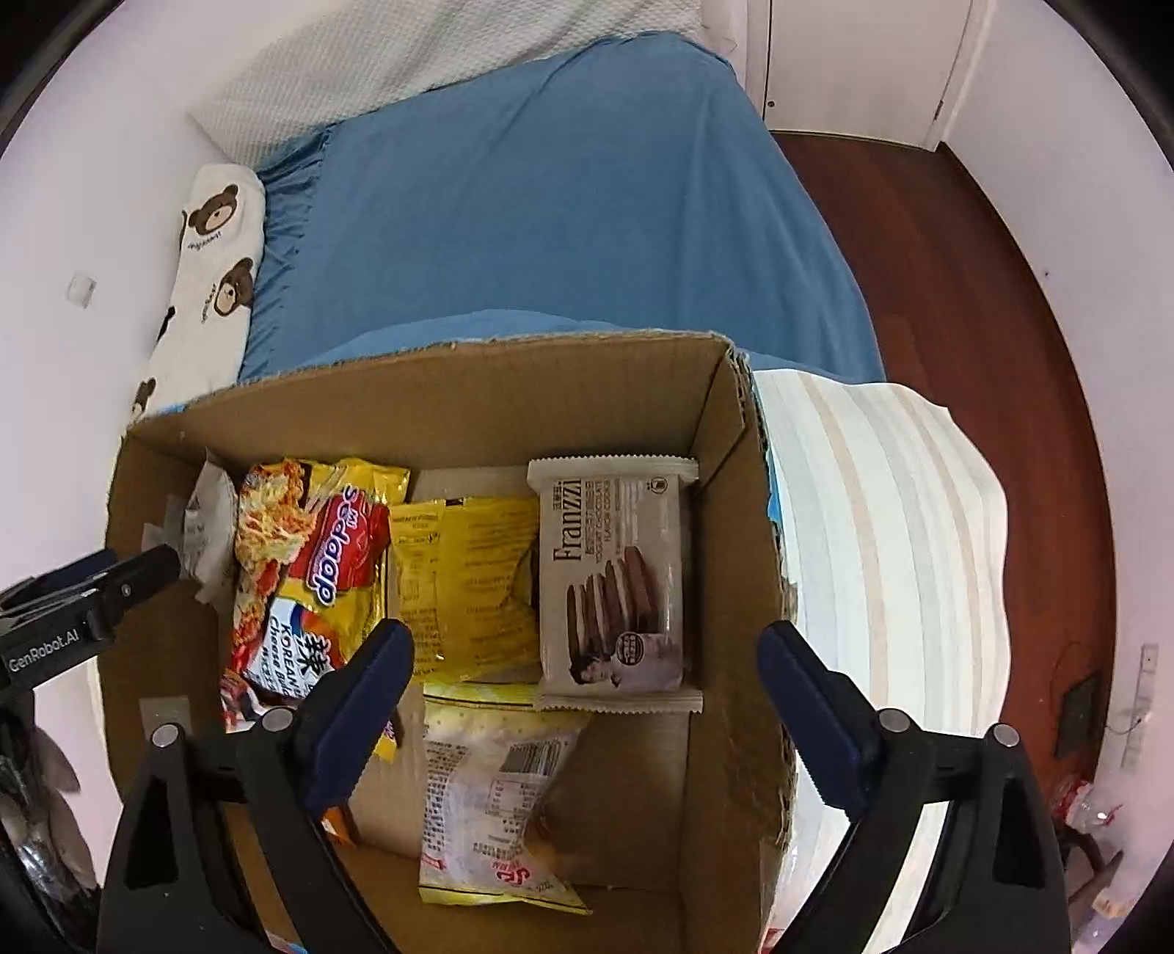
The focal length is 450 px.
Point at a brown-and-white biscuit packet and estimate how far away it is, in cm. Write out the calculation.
Location: (613, 531)
Opposite edges: (612, 456), (616, 711)
Apparent size = √((616 − 612)² + (711 − 456)²) = 255 px
Real size ≈ 11.3 cm
Depth = focal length × real size ÷ apparent size = 450 × 11.3 ÷ 255 = 19.9 cm
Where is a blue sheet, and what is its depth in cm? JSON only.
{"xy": [613, 183], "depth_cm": 64.1}
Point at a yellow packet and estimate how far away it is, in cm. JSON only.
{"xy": [462, 555], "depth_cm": 20.3}
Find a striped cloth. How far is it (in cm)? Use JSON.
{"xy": [890, 514], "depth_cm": 21.8}
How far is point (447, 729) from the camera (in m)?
0.197
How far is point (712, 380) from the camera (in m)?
0.152
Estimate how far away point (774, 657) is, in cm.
9.3
